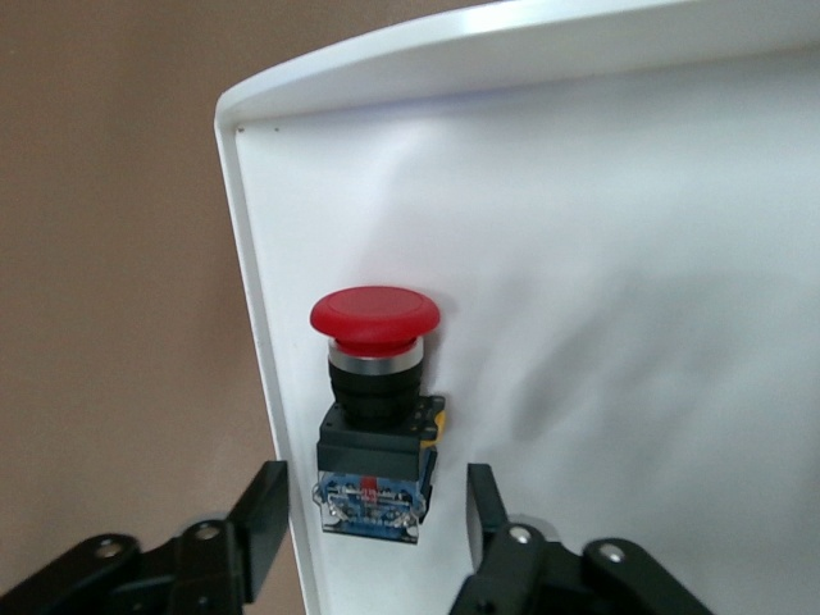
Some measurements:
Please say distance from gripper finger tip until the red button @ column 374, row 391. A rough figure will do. Roughly 3 cm
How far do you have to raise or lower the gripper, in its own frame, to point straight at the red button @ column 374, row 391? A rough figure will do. Up 3 cm
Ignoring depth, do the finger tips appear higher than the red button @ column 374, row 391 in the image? No
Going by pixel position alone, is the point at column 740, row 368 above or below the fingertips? Above
